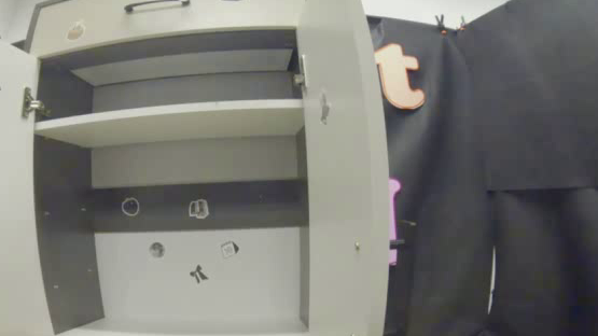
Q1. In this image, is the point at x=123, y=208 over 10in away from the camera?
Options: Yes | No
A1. Yes

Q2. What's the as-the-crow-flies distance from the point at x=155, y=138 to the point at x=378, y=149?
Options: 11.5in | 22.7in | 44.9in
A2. 22.7in

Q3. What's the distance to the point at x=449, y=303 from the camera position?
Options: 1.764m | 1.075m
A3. 1.075m

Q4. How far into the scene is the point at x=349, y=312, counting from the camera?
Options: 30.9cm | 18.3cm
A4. 30.9cm

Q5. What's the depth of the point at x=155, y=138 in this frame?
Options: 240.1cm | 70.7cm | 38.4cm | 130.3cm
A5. 70.7cm

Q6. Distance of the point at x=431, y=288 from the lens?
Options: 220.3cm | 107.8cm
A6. 107.8cm

